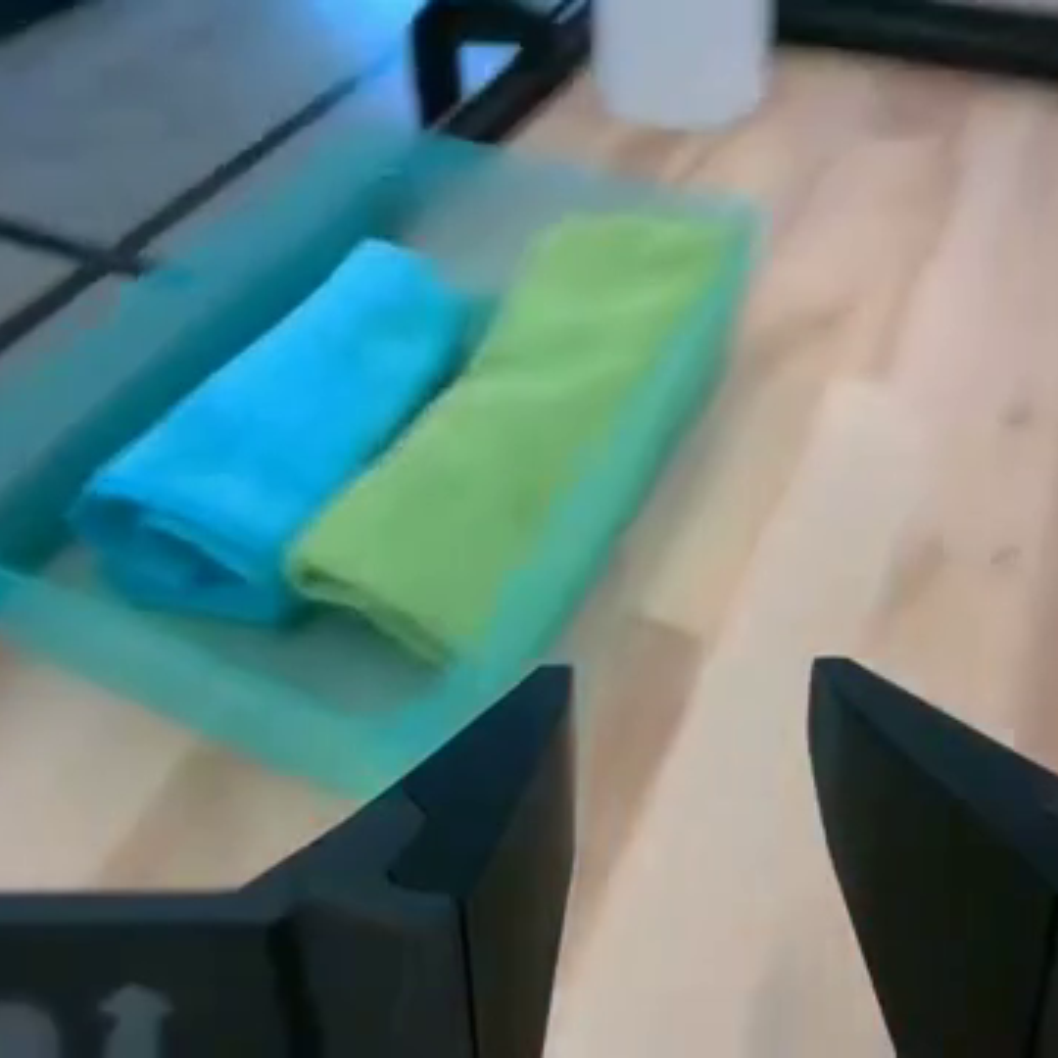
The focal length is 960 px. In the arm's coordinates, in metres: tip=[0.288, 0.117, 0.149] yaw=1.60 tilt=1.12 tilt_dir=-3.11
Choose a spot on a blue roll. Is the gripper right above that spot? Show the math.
Blue roll: pixel (286, 436)
Spot straight below the gripper: below the image
Gap right in the image ≈ -0.115 m
Gap up in the image ≈ 0.180 m
Image right, in the arm's axes = (cos(yaw), sin(yaw)) = (cos(1.60), sin(1.60)) = (-0.029, 1.000)
Image up, in the arm's axes = (-sin(yaw), cos(yaw)) = (-1.000, -0.029)
Move = gap right * image right + gap up * image up = -0.115 * (-0.029, 1.000) + 0.180 * (-1.000, -0.029) = (-0.177, -0.120) m
Target = tip + move = (0.288, 0.117) + (-0.177, -0.120) = (0.111, -0.003) m
Length of the move = sqrt((-0.177)^2 + (-0.120)^2) = 0.214 m
Lined up (within 0.02 m)? 0.214 >= 0.02, so no
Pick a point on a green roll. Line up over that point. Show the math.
Green roll: pixel (518, 427)
Spot straight below the gripper: below the image
Gap right in the image ≈ -0.038 m
Gap up in the image ≈ 0.183 m
Image right, in the arm's axes = (cos(yaw), sin(yaw)) = (cos(1.60), sin(1.60)) = (-0.029, 1.000)
Image up, in the arm's axes = (-sin(yaw), cos(yaw)) = (-1.000, -0.029)
Move = gap right * image right + gap up * image up = -0.038 * (-0.029, 1.000) + 0.183 * (-1.000, -0.029) = (-0.182, -0.043) m
Target = tip + move = (0.288, 0.117) + (-0.182, -0.043) = (0.106, 0.074) m
Length of the move = sqrt((-0.182)^2 + (-0.043)^2) = 0.187 m
Lined up before moving (within 0.02 m)? 0.187 >= 0.02, so no
